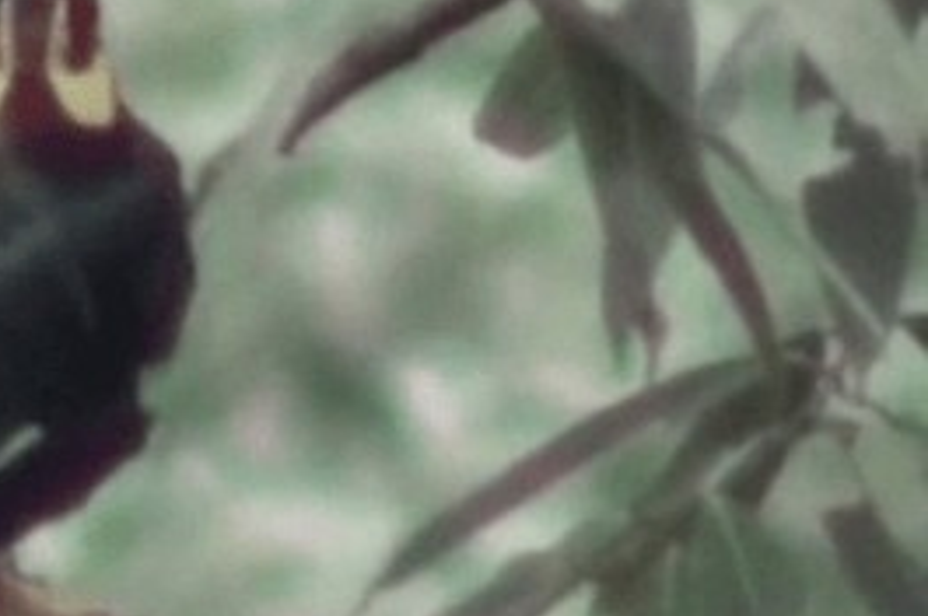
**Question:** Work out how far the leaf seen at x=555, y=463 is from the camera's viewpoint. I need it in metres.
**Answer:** 2.32

